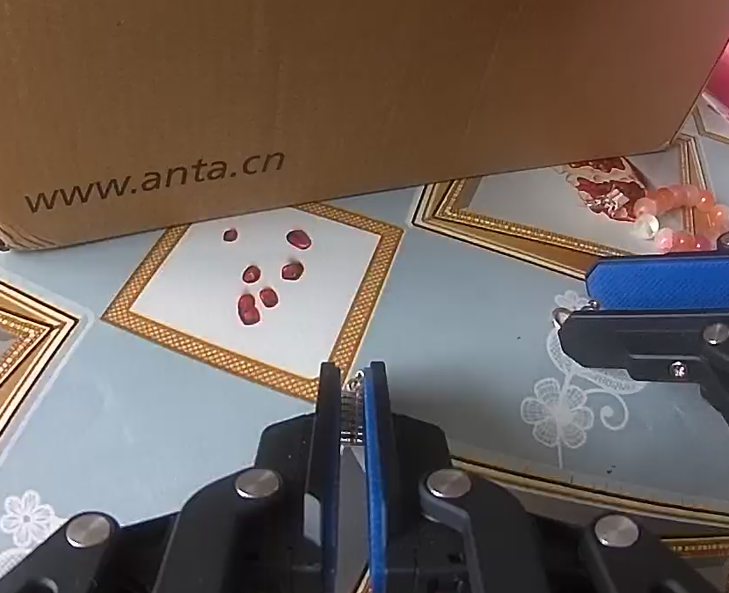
<question>Estimate depth: the surface at (64, 45). Use centimetres.</question>
<answer>9.7 centimeters or so.</answer>
<question>Next, the distance between the surface at (317, 572) and the surface at (458, 183). Use centimetres.</question>
<answer>Best guess: 15.2 centimeters.</answer>
<question>Quick check: how far is the fruit-print tablecloth at pixel (136, 435) from the surface at (229, 274)? Use centimetres.</question>
<answer>That's roughly 5.4 centimeters.</answer>
<question>Which sits in front relative to the camera, the fruit-print tablecloth at pixel (136, 435) or the surface at (540, 387)?</question>
<answer>The fruit-print tablecloth at pixel (136, 435) is in front.</answer>
<question>What's the depth of the surface at (317, 572) in this frame? Use centimetres.</question>
<answer>7.1 centimeters from the camera.</answer>
<question>how far away is the surface at (309, 318) from the surface at (652, 454)
Use centimetres.</question>
<answer>~10.7 centimeters</answer>
<question>What depth would a depth sensor at the camera report for the surface at (652, 454)? Use centimetres.</question>
<answer>Around 13.5 centimeters.</answer>
<question>Determine whether the surface at (229, 274) is positioned at a distance of less than 30 centimeters from the camera.</question>
<answer>yes</answer>
